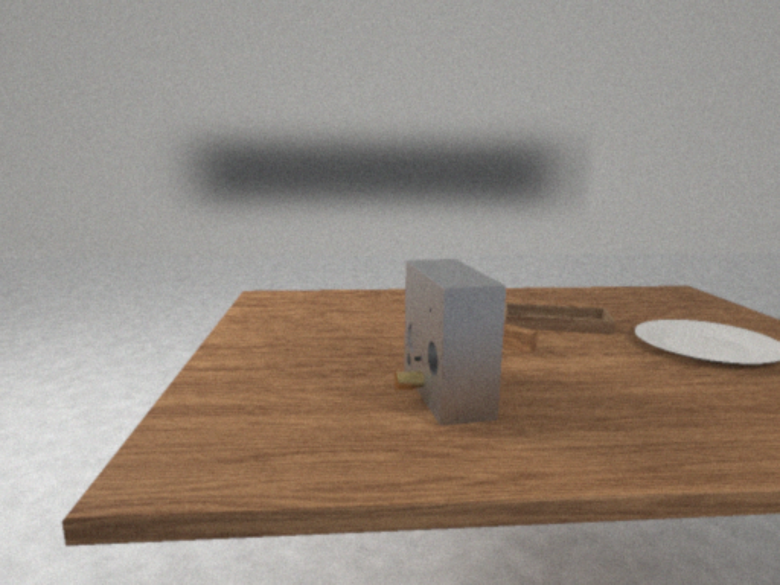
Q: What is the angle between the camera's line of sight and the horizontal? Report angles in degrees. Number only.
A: 14
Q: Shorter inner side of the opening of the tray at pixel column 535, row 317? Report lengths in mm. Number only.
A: 91
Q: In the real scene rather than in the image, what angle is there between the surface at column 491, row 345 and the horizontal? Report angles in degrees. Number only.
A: 90
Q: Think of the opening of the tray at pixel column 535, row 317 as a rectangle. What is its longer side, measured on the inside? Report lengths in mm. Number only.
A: 195
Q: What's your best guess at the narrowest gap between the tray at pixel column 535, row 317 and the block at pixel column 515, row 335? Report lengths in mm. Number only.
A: 91
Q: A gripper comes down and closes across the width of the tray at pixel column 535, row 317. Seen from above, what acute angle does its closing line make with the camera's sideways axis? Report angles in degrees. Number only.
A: 79
